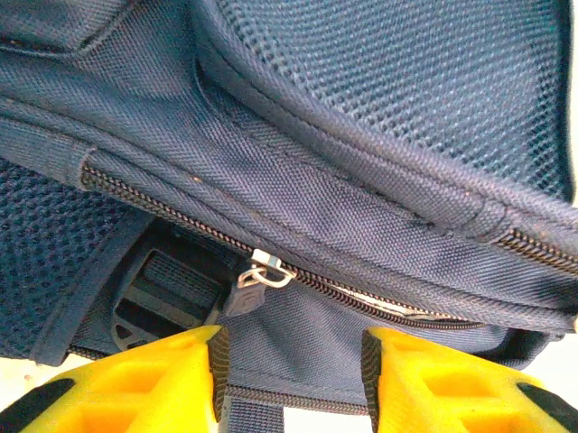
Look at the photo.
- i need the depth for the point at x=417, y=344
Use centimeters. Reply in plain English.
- In this image, the depth of the point at x=417, y=344 is roughly 7.8 cm.
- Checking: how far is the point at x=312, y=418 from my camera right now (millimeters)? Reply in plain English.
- Measured from the camera, the point at x=312, y=418 is 164 mm away.
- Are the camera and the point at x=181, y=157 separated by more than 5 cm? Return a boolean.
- True
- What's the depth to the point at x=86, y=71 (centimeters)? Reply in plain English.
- Along the camera's viewing axis, the point at x=86, y=71 is 8.7 cm out.
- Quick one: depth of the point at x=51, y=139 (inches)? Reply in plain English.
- In this image, the depth of the point at x=51, y=139 is roughly 3.3 in.
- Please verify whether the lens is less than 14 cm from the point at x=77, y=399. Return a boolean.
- True
